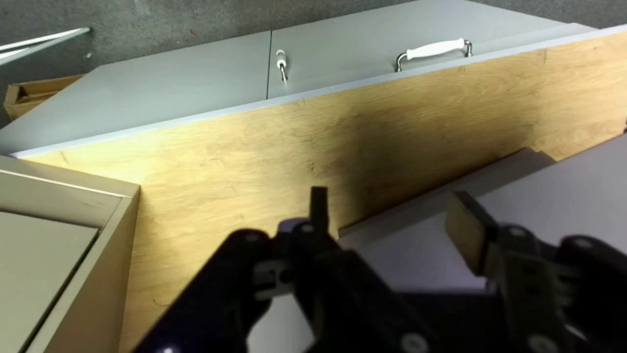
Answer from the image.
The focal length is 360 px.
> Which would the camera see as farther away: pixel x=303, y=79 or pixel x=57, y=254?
Pixel x=303, y=79, I'd say.
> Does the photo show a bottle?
No.
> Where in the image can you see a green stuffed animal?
I don't see a green stuffed animal.
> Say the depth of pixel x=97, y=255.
It's 16.6 inches away.
